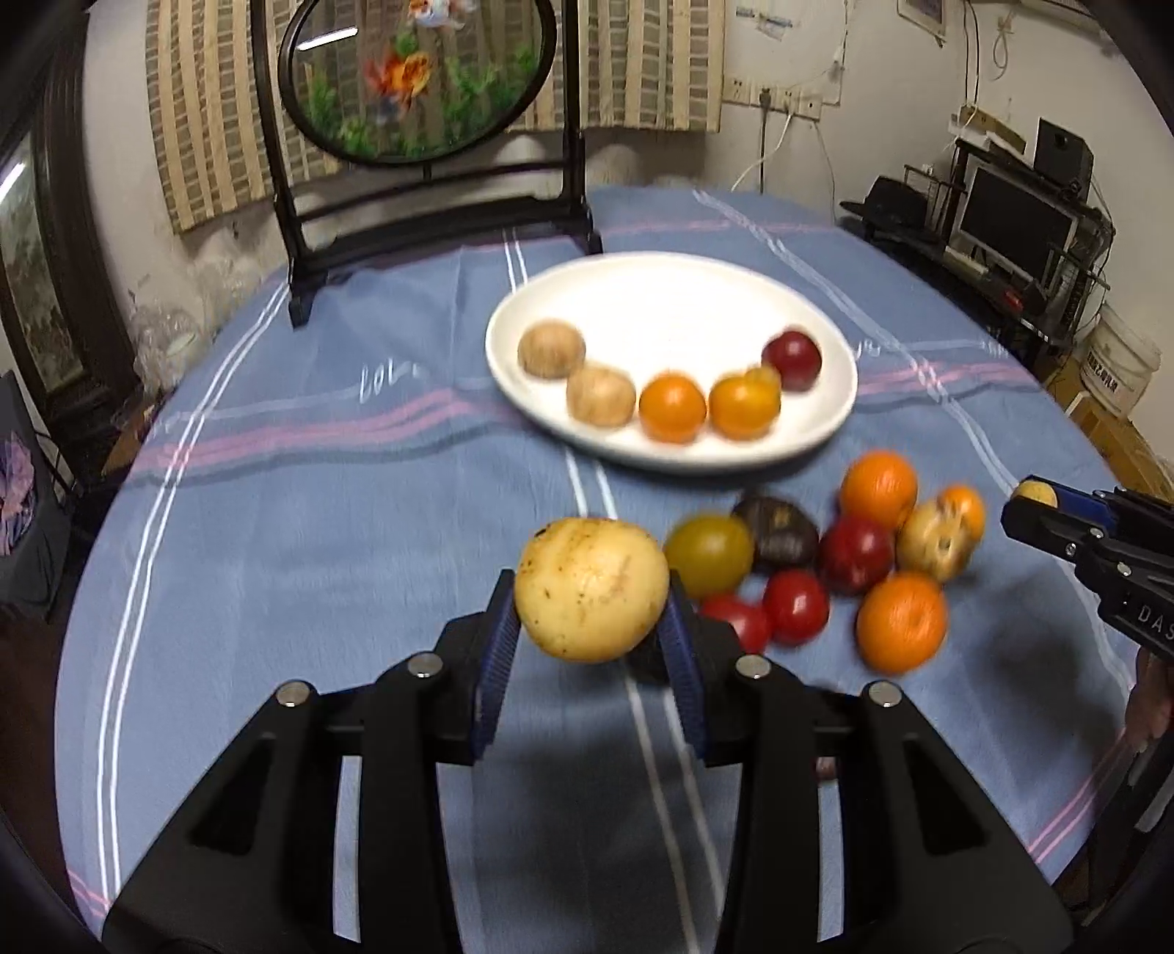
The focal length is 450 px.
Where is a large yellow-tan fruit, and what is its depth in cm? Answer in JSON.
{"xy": [593, 581], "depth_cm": 9.6}
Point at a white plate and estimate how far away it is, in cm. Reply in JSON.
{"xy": [650, 312], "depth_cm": 35.3}
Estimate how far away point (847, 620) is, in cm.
17.9
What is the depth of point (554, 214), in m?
0.479
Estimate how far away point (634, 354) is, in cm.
31.5
